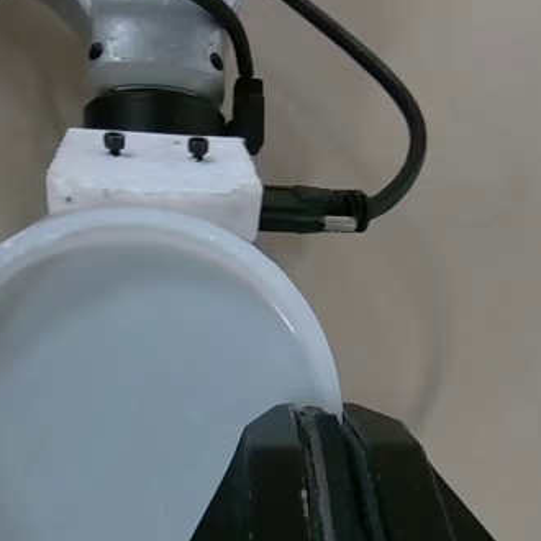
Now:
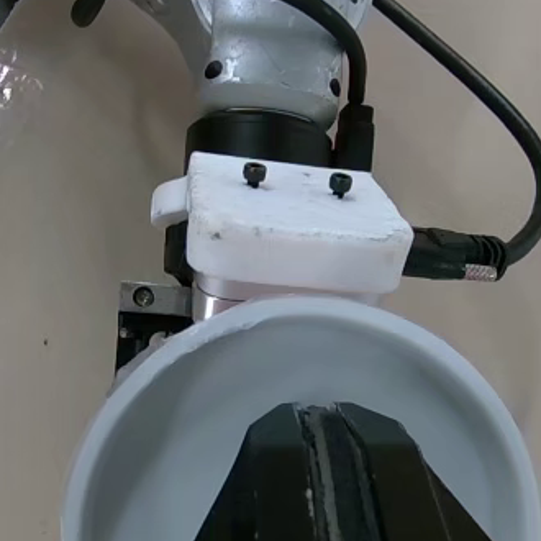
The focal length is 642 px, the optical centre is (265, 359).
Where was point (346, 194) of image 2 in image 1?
[205, 156]
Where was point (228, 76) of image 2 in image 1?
[109, 56]
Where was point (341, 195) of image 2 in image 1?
[200, 158]
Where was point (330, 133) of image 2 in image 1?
[223, 107]
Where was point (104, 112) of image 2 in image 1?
[12, 100]
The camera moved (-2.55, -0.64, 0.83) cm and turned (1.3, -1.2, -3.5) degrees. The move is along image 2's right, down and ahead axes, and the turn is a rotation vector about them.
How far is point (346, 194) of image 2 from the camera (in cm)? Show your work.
Match in image 1: (205, 156)
Lens distortion: small
Without the rotation = (205, 156) rotated by (-1.3, 1.2, 3.5) degrees = (231, 169)
Shift in x = 231 − 346 = -115 px
Pixels from centre = 231 − 265 = -34 px
Depth = (focal length × move right − pixels from centre × move ahead) / shift = (642 × (-2.55) − (-34) × 0.83) / (-115) = (-1637.1 − (-28.22)) / (-115) = -1608.88 / (-115) = 14.0 cm
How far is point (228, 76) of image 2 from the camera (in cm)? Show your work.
Match in image 1: (109, 56)
Lens distortion: small
Without the rotation = (109, 56) rotated by (-1.3, 1.2, 3.5) degrees = (143, 67)
Shift in x = 143 − 228 = -85 px
Pixels from centre = 143 − 265 = -122 px
Depth = (focal length × move right − pixels from centre × move ahead) / shift = (642 × (-2.55) − (-122) × 0.83) / (-85) = (-1637.1 − (-101.26)) / (-85) = -1535.84 / (-85) = 18.1 cm
